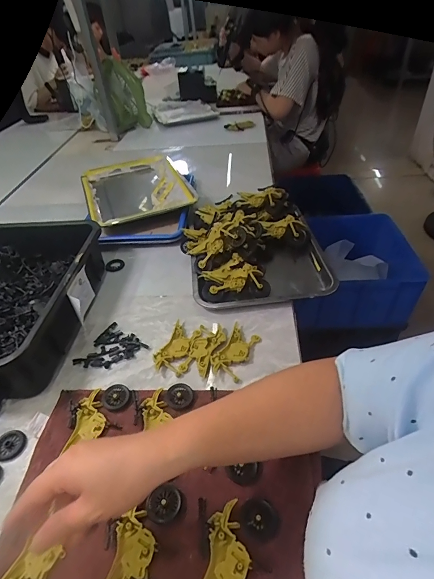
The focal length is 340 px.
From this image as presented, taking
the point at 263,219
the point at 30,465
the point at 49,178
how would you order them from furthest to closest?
the point at 49,178 → the point at 263,219 → the point at 30,465

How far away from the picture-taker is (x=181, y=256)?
729 mm

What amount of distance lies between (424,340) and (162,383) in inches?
13.70

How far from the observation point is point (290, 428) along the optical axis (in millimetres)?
311

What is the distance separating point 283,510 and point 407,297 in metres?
1.03

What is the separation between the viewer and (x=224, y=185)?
55.50 inches

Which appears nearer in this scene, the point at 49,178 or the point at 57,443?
the point at 57,443

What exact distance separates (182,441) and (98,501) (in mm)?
76

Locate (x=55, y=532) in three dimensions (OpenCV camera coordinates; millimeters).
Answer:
(-124, 187, 263)

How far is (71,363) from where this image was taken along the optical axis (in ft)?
1.78

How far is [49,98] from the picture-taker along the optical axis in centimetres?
221.3

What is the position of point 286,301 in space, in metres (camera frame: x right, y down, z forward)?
(0.121, 0.020, 0.596)

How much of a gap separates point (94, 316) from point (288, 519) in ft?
1.47

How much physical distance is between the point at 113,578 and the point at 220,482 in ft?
0.43

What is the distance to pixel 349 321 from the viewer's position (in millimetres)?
1308

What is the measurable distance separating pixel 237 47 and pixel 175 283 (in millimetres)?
1750

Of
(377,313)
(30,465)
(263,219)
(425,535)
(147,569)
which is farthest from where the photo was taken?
(377,313)

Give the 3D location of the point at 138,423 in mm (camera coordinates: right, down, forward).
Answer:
(-101, 172, 439)

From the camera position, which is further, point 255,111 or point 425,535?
point 255,111

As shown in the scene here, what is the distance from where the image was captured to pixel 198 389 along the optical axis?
490 millimetres

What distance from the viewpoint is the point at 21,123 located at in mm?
1747

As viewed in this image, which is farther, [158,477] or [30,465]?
[30,465]

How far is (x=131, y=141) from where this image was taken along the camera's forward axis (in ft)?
4.53
